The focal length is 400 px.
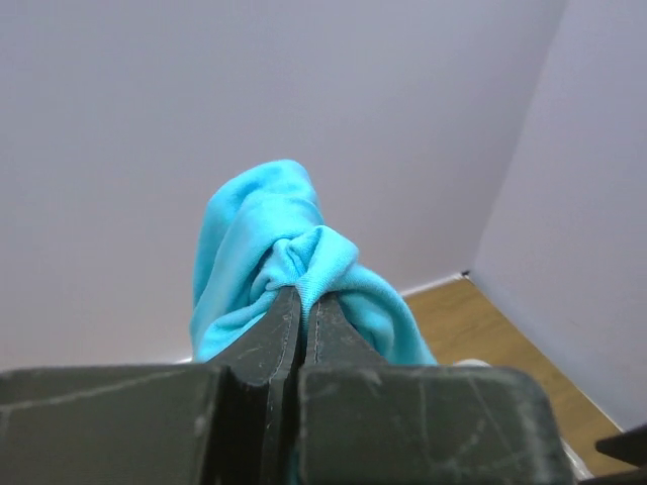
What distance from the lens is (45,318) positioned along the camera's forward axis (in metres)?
0.583

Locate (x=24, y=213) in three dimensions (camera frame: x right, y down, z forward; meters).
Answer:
(-0.376, -0.043, 0.487)

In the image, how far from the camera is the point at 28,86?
41.6 cm

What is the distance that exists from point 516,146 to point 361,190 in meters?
0.356

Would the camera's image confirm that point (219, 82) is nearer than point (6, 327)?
Yes

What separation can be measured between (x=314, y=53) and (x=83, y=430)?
1.845 ft

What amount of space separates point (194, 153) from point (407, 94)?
33.8cm

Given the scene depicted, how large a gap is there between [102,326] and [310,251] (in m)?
0.626

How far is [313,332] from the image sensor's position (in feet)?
0.315

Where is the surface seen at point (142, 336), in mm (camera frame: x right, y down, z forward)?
(-319, 153, 679)

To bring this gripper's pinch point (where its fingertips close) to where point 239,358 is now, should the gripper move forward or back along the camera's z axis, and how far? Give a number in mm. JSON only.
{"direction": "back", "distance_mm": 69}

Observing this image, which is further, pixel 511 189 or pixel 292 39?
pixel 511 189

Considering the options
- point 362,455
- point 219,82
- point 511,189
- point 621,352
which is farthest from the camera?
point 511,189

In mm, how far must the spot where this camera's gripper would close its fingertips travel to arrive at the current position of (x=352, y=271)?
24

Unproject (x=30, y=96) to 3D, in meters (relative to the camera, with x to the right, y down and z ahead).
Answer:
(-0.319, -0.164, 0.422)

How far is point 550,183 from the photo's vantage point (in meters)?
0.756

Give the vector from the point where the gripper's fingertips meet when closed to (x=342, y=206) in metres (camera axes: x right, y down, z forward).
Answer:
(0.034, -0.089, 0.550)

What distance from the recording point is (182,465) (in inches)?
1.19

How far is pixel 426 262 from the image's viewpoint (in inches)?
35.43

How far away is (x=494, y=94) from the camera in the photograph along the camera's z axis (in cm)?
69.7

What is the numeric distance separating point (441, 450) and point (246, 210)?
134mm

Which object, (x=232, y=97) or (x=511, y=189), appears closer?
(x=232, y=97)

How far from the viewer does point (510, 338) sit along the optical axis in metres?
0.832

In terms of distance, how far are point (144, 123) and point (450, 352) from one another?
676 millimetres

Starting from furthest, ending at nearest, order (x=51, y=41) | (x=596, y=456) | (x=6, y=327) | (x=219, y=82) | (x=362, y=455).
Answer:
(x=596, y=456) → (x=6, y=327) → (x=219, y=82) → (x=51, y=41) → (x=362, y=455)

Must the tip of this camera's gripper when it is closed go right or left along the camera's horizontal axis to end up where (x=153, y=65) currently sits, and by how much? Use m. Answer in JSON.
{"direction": "left", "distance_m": 0.194}

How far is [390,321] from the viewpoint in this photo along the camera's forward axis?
14.1 centimetres
